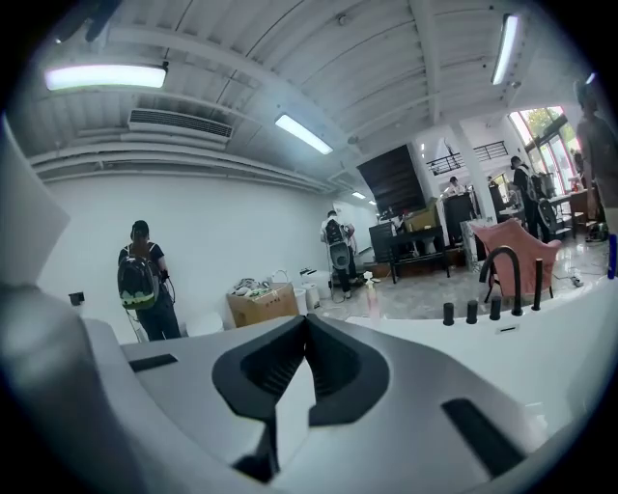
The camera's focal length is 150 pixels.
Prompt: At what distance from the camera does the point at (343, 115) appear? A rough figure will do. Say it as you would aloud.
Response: six feet

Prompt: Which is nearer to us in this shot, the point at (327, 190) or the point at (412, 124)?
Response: the point at (412, 124)

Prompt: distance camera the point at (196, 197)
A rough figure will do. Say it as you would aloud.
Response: six feet

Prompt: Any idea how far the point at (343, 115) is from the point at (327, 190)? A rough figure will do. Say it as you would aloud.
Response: eight feet

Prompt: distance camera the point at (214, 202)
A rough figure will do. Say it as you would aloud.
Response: seven feet

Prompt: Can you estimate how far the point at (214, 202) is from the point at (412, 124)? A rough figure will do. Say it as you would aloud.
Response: thirteen feet

